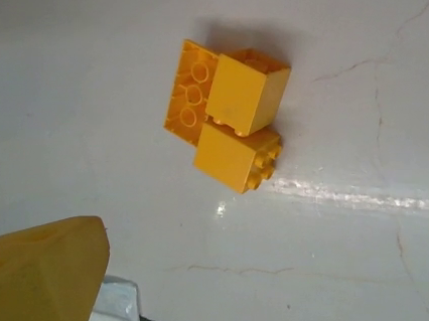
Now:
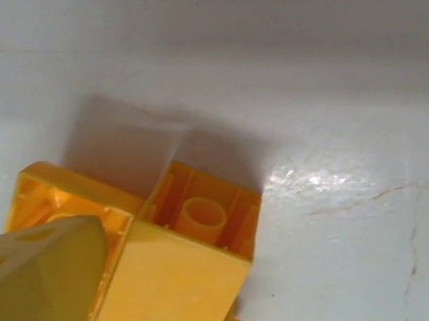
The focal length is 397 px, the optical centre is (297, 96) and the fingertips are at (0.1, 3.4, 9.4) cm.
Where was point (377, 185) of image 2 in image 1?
[351, 60]
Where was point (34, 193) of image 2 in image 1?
[190, 51]
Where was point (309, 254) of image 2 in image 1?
[317, 107]
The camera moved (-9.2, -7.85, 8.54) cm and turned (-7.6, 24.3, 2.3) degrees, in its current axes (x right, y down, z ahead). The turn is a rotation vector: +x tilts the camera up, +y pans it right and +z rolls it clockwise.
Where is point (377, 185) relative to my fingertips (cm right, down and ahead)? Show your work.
Same point in image 1: (351, 60)
Lens distortion: small
Corrected for the turn = (351, 60) rotated by (7.6, -24.3, -2.3) degrees = (175, 4)
Disparity in x = 175 − 377 = -202 px
Pixels from centre = 175 − 297 = -122 px
Depth = (focal length × move right − pixels from centre × move ahead) / disparity = (397 × (-9.2) − (-122) × 8.54) / (-202) = (-3652.4 − (-1041.88)) / (-202) = -2610.52 / (-202) = 12.9 cm
Right of the camera = (x − centre x) × depth / focal length = (377 − 297) × 12.9 / 397 = 2.6 cm
Down from the camera = (y − centre y) × depth / focal length = (185 − 96) × 12.9 / 397 = 2.9 cm
From the fingertips = (right, down, depth) − fingertips = (2.6, 2.9, 12.9) − (0.1, 3.4, 9.4) = (2.5, -0.5, 3.5) cm
Is that point where the fingertips would close? no
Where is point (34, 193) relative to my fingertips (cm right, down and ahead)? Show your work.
Same point in image 1: (190, 51)
Lens distortion: small
Corrected for the turn = (190, 51) rotated by (7.6, -24.3, -2.3) degrees = (-40, -13)
Disparity in y = -13 − 193 = -206 px
Pixels from centre = -13 − 96 = -109 px
Depth = (focal length × move down − pixels from centre × move ahead) / disparity = (397 × (-7.85) − (-109) × 8.54) / (-206) = (-3116.45 − (-930.86)) / (-206) = -2185.59 / (-206) = 10.6 cm
Right of the camera = (x − centre x) × depth / focal length = (34 − 297) × 10.6 / 397 = -7.0 cm
Down from the camera = (y − centre y) × depth / focal length = (193 − 96) × 10.6 / 397 = 2.6 cm
From the fingertips = (right, down, depth) − fingertips = (-7.0, 2.6, 10.6) − (0.1, 3.4, 9.4) = (-7.1, -0.8, 1.2) cm
Is that point where the fingertips would close? no
